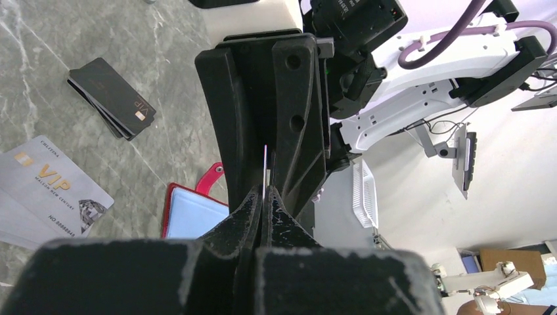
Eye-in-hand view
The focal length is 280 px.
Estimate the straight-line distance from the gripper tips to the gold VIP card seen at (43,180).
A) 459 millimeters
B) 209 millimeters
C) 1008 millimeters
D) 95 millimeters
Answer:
B)
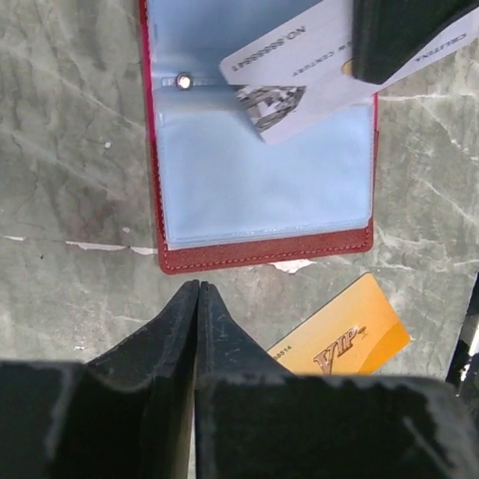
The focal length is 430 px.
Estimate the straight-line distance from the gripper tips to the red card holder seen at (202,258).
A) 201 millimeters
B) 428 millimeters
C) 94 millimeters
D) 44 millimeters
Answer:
D)
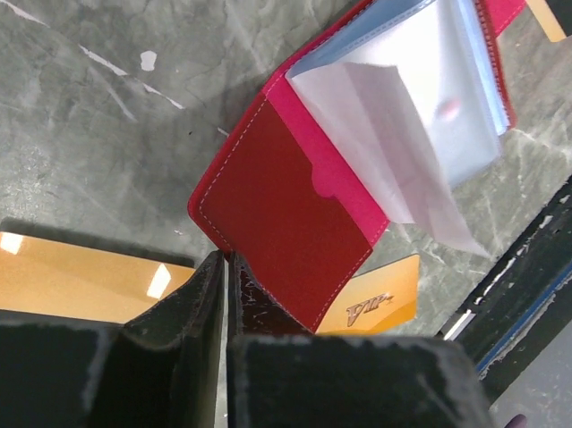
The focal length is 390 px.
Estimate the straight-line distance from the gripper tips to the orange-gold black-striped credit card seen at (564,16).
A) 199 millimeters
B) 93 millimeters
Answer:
A)
